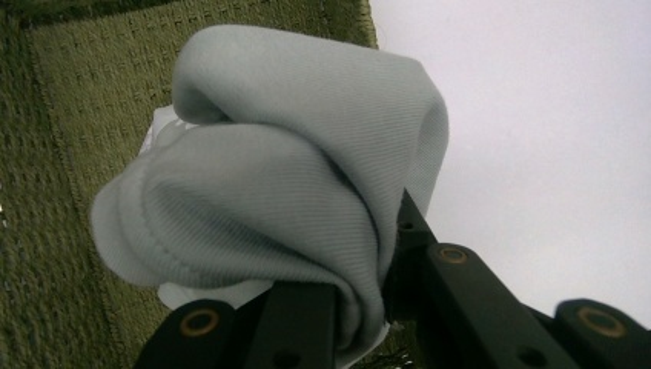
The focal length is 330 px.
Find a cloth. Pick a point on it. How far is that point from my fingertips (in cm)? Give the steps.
Where the fingertips would meet: at (354, 206), depth ~ 11.4 cm
Cloth: at (257, 199), depth ~ 6.9 cm
Forward = object depth - fingertip depth = 6.9 - 11.4 = -4.5 cm
Right of the fingertips ~ -2.4 cm
Down from the fingertips ~ -0.4 cm
Distance = sqrt(forward**2 + right**2 + down**2) = sqrt((-4.5)**2 + (-2.4)**2 + (-0.4)**2) = 5.1 cm
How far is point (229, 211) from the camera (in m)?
0.069
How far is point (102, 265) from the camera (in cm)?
28.8
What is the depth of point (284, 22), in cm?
29.3
